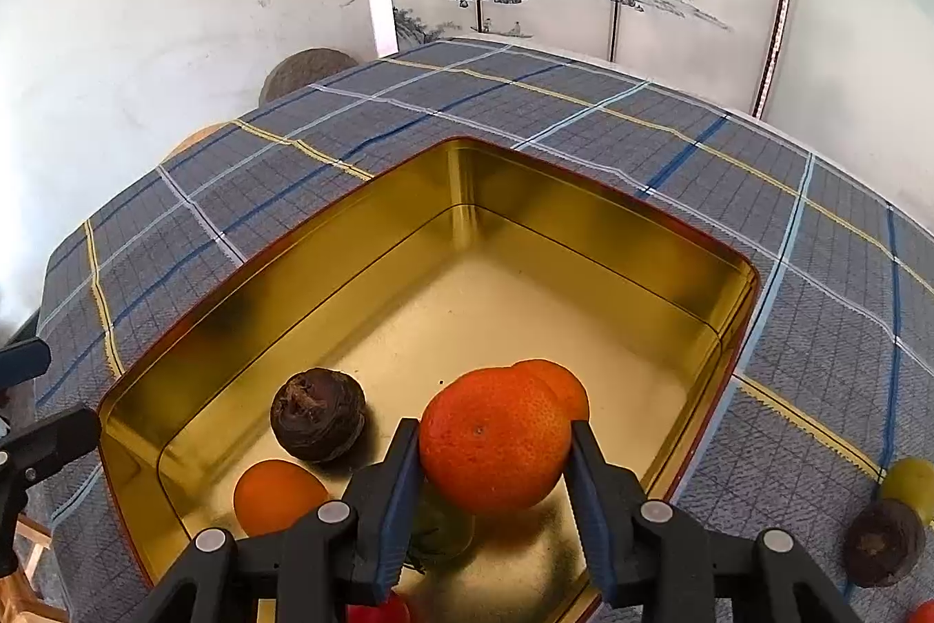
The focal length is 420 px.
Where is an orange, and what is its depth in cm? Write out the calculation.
Pixel: (493, 432)
Edge pixels: (419, 440), (570, 440)
Span in pixels = 570 - 419 = 151 px
Actual span ≈ 3.8 cm
Depth = focal length × actual span / span in pixels = 420 × 3.8 / 151 = 10.6 cm
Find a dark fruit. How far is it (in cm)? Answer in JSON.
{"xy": [317, 413], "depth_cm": 14.1}
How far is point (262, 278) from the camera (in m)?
0.167
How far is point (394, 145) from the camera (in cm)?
31.5
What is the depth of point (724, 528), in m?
0.131
